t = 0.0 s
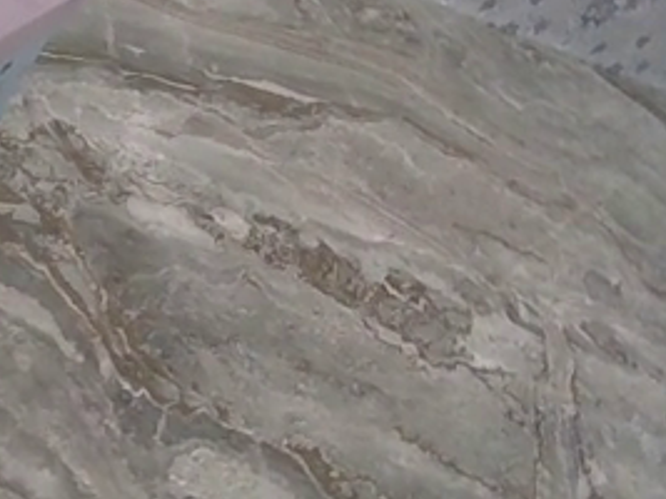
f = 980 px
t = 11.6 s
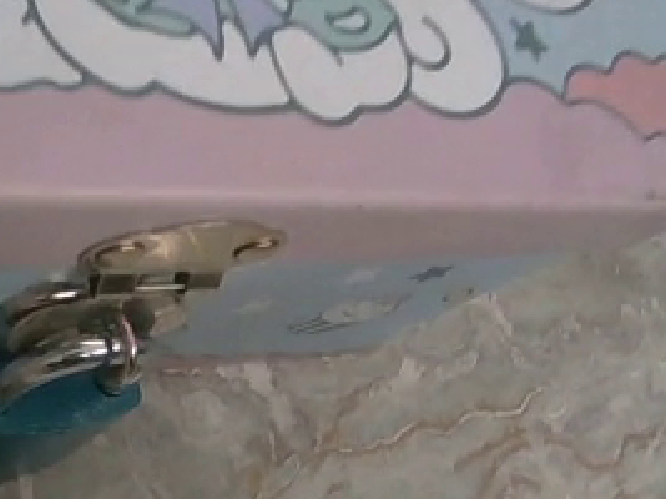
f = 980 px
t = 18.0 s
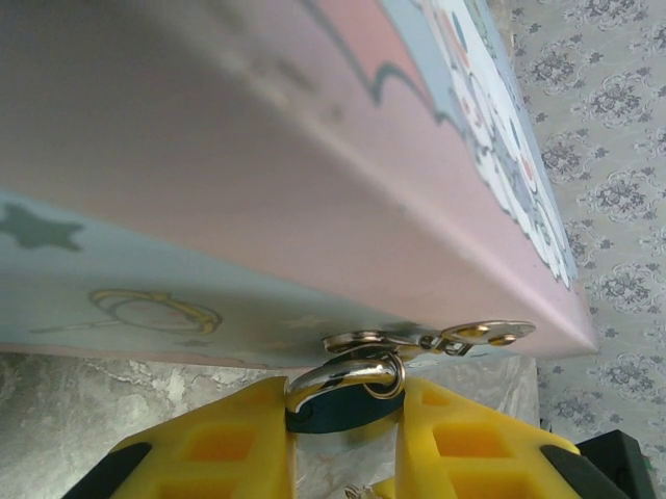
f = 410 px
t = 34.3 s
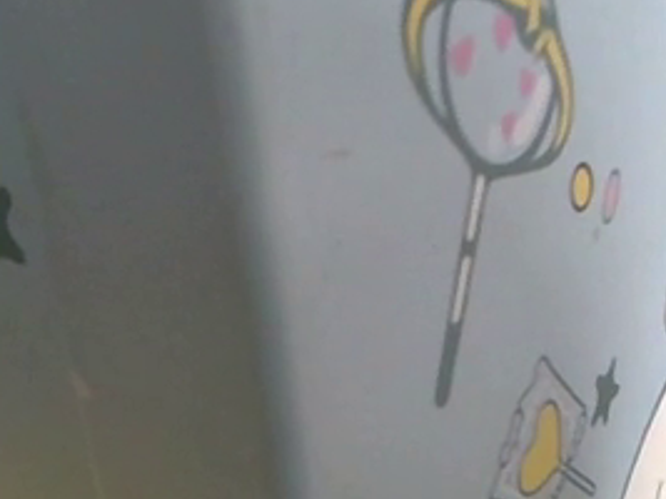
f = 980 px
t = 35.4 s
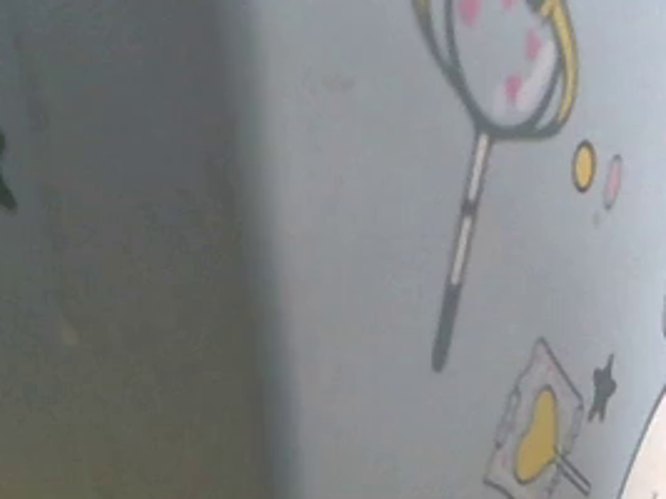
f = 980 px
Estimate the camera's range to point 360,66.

2.1 inches from the camera.

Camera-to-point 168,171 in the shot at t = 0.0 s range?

About 15.2 inches.

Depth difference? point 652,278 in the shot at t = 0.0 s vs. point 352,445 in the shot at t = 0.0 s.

About 8.8 inches.

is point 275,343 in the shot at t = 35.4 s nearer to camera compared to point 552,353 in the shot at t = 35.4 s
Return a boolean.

true

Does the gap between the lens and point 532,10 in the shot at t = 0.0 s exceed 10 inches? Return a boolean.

true

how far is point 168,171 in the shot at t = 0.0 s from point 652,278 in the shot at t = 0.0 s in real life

roughly 12.8 inches

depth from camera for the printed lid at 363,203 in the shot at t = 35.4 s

2.2 inches, roughly.

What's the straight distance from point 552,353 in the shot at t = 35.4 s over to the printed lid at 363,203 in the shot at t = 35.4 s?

It comes to 1.1 inches.

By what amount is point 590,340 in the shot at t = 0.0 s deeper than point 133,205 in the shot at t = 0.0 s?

5.9 inches.

